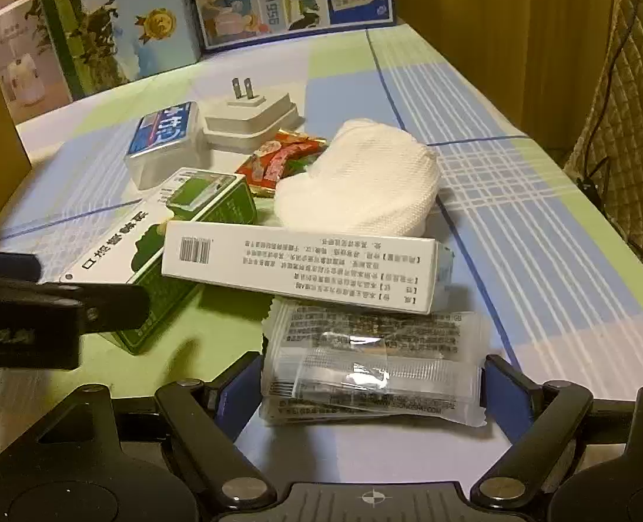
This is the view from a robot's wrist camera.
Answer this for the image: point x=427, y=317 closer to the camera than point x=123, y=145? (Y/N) Y
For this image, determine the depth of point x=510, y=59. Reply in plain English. It's 70 cm away.
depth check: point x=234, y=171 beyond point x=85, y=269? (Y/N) Y
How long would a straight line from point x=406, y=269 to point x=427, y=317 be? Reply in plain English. I'd say 2 cm.
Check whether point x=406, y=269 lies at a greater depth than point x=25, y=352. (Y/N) Y
